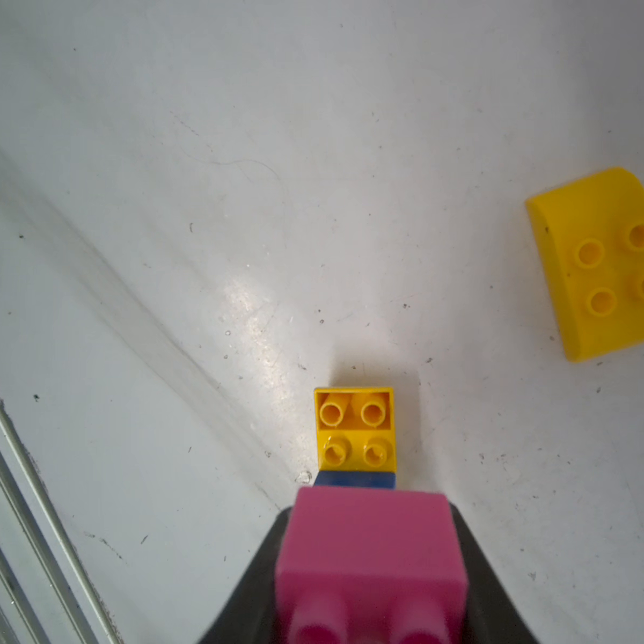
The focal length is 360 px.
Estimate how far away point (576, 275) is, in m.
0.126
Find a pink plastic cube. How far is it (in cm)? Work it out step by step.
Position in the image: (370, 566)
Opposite edges: (276, 565), (463, 565)
Span in the image = 463 - 276 = 187 px
Physical span ~ 3.3 cm
Depth = focal length * physical span / span in the image = 360 * 3.3 / 187 = 6.4 cm
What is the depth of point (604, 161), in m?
0.136
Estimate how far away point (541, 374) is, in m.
0.150
